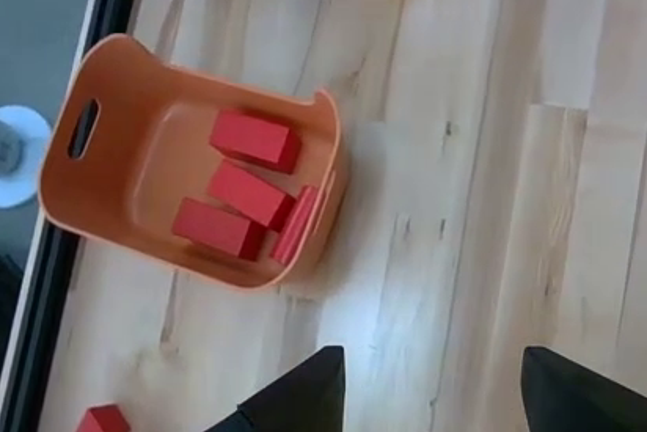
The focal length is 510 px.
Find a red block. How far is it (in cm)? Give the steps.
Pixel: (252, 139)
Edge pixels: (214, 127), (298, 153)
Size in the image = sqrt((298 - 214)**2 + (153 - 127)**2) = 88 px
Actual size ~ 6.8 cm
Distance from the camera = focal length * actual size / size in the image = 510 * 6.8 / 88 = 39.4 cm
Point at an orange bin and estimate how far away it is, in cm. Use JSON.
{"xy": [115, 186], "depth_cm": 41.4}
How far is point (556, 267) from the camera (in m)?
0.38
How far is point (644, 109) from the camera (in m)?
0.38
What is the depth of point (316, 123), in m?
0.39
